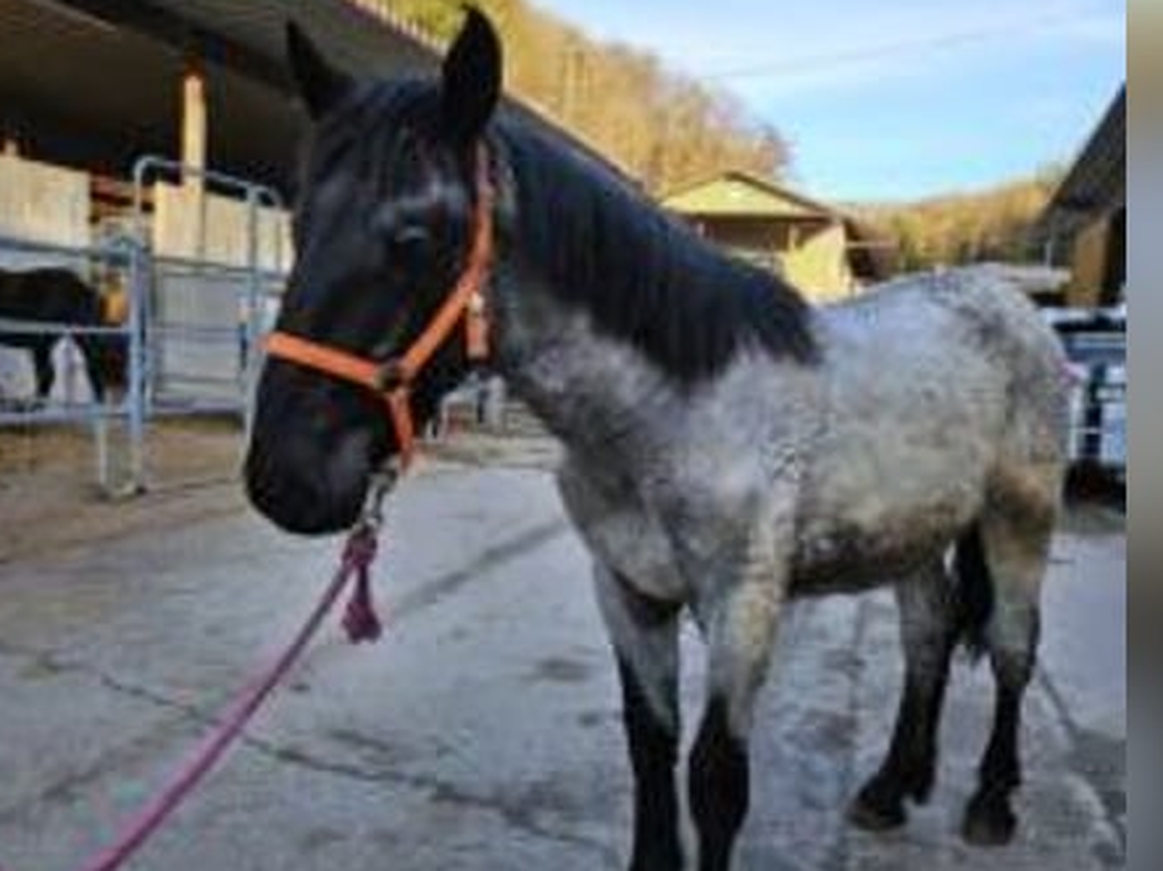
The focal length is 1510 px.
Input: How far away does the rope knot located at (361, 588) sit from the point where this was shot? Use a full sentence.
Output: From the viewpoint of this photo, the rope knot located at (361, 588) is 89.9 in away.
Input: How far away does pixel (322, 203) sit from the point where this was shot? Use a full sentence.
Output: From the viewpoint of this photo, pixel (322, 203) is 81.8 in away.
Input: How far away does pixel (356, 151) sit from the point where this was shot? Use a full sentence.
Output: From the viewpoint of this photo, pixel (356, 151) is 81.9 in away.
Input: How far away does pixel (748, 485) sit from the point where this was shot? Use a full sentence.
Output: From the viewpoint of this photo, pixel (748, 485) is 92.2 in away.
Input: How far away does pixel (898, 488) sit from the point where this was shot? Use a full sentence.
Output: From the viewpoint of this photo, pixel (898, 488) is 103.5 in away.
